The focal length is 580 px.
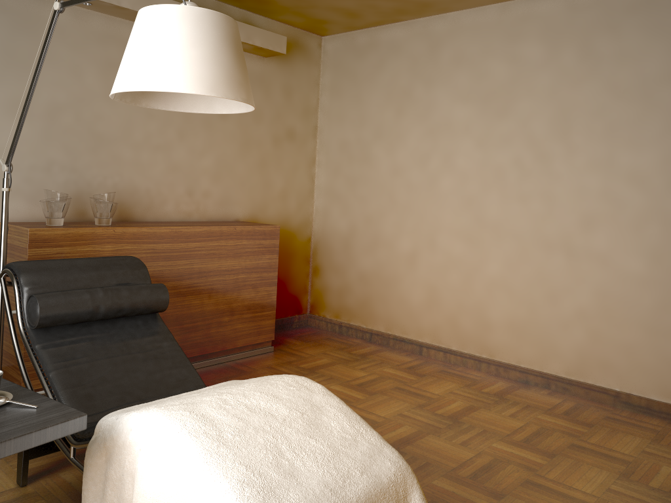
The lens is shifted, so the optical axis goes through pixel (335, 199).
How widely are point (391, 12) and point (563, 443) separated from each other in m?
2.97

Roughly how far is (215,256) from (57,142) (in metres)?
1.15

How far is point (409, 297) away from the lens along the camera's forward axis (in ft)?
14.1

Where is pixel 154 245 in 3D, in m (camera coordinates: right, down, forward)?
(-1.05, 0.27, 3.36)

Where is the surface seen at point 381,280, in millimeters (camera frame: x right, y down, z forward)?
(352, 628, 4473)

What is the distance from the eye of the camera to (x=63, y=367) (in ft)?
7.01

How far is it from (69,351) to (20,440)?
0.83 meters

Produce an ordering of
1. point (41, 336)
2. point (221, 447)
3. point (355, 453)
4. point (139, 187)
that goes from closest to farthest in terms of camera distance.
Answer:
point (221, 447) < point (355, 453) < point (41, 336) < point (139, 187)

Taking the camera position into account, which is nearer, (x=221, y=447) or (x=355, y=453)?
(x=221, y=447)

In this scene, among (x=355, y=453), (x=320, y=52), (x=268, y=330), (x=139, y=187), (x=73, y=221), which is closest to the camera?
(x=355, y=453)

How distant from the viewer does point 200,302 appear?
11.9 feet

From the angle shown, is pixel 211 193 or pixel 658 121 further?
pixel 211 193

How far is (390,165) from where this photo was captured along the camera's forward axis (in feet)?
14.6

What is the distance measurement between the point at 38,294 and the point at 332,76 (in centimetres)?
319

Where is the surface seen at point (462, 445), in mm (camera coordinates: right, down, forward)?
(595, 1151, 2704)

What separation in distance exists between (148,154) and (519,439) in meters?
2.75

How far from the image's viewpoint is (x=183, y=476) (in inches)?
57.1

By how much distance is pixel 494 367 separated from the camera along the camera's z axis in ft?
12.6

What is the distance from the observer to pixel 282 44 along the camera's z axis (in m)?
4.30

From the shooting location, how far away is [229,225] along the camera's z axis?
12.4ft

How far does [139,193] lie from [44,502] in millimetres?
2044

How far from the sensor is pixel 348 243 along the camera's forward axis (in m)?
4.70

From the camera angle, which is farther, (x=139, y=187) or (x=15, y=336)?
(x=139, y=187)
